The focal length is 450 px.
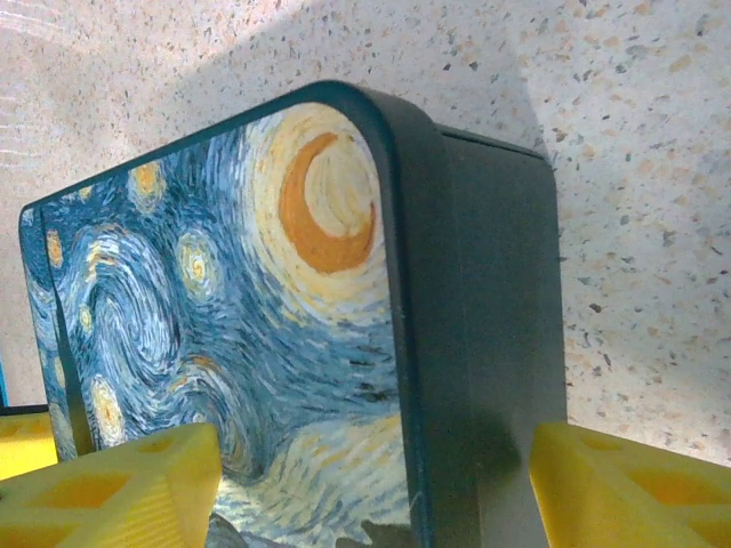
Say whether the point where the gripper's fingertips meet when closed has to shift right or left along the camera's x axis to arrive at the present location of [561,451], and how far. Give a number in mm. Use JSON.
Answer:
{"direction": "right", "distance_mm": 34}

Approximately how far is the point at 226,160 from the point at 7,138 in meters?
0.466

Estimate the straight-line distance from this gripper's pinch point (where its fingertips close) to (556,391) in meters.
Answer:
0.048

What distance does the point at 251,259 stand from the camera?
0.078m

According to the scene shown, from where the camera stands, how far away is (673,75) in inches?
3.82

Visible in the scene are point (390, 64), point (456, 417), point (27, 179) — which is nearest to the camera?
point (456, 417)

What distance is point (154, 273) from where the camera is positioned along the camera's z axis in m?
0.102

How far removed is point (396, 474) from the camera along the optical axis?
0.064 meters

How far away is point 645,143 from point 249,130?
8.8 cm

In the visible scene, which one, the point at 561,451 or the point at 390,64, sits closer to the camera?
the point at 561,451

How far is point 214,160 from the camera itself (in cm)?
8.0

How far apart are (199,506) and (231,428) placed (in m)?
0.015

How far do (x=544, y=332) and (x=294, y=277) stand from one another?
0.062 m

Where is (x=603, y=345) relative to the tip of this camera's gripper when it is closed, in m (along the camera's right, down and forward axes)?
(0.059, -0.018, 0.020)

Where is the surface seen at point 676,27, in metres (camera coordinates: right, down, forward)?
(0.067, -0.054, 0.096)

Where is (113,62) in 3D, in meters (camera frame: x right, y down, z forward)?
(-0.148, -0.127, 0.259)

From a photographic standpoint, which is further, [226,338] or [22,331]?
[22,331]

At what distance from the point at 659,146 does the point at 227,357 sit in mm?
105

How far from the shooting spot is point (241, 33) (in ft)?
0.606

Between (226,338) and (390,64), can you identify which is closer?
(226,338)

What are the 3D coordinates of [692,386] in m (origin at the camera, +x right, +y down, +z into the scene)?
(0.075, 0.025, 0.102)

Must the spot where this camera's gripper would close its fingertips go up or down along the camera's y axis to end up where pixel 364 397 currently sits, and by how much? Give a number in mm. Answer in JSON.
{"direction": "up", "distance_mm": 17}

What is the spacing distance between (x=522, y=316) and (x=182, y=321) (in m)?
0.073

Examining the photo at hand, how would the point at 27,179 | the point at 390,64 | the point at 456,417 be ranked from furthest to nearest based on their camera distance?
the point at 27,179 → the point at 390,64 → the point at 456,417

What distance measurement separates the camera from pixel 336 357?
6.9cm

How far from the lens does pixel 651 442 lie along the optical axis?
10.9 centimetres

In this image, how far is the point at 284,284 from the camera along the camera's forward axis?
0.074 m
